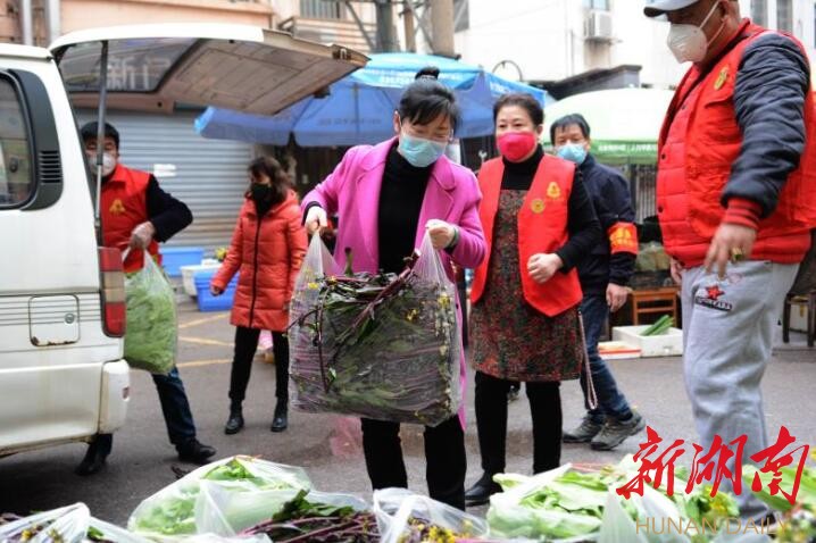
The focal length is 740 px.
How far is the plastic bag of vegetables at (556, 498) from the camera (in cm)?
222.3
